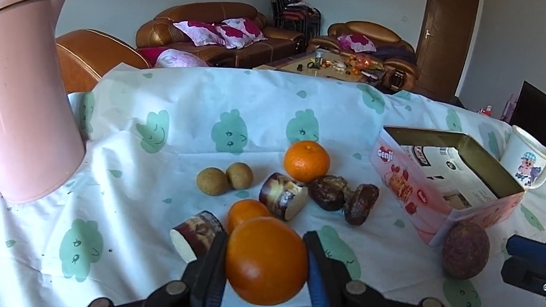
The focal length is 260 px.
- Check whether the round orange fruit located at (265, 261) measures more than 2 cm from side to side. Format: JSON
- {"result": true}
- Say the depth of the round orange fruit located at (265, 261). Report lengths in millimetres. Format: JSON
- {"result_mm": 94}
